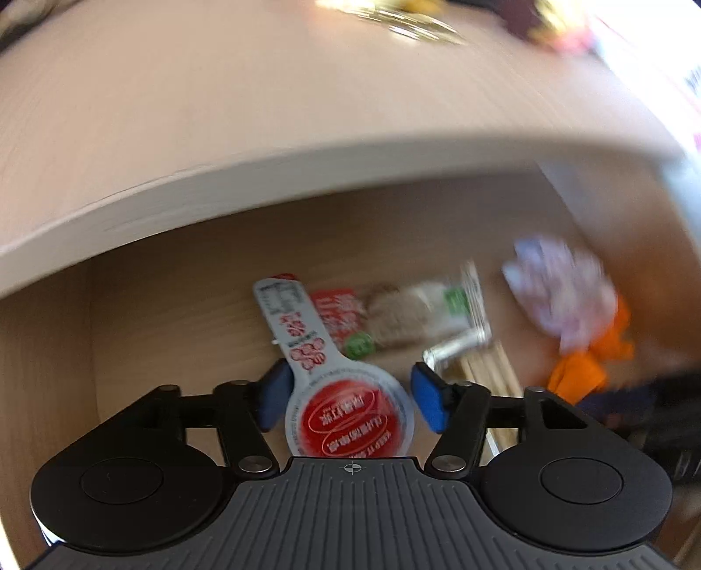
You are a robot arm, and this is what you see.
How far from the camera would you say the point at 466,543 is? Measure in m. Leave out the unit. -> 0.039
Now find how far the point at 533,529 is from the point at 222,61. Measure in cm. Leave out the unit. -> 16.7
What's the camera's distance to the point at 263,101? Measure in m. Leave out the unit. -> 0.088
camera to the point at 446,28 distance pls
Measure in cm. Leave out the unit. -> 13.4
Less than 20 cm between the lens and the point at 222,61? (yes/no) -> Yes
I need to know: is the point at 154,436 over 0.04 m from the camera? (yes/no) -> Yes
